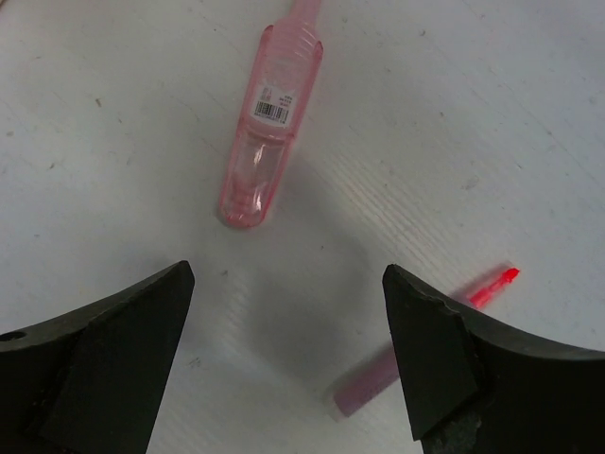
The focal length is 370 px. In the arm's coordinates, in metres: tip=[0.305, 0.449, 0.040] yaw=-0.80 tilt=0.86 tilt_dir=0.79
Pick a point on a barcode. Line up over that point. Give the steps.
Barcode: at (267, 111)
Where the gripper would land: (289, 267)
Gap right in the image ≈ -0.009 m
Gap up in the image ≈ 0.066 m
Image right, in the arm's axes = (cos(yaw), sin(yaw)) = (cos(-0.80), sin(-0.80)) = (0.697, -0.717)
Image up, in the arm's axes = (-sin(yaw), cos(yaw)) = (0.717, 0.697)
Move = gap right × image right + gap up × image up = -0.009 × (0.697, -0.717) + 0.066 × (0.717, 0.697) = (0.041, 0.052) m
Goal = tip + move = (0.305, 0.449) + (0.041, 0.052) = (0.346, 0.501) m
Length of the move = √(0.041² + 0.052²) = 0.066 m
Lined up to begin with (within 0.02 m)? 0.066 ≥ 0.02, so no
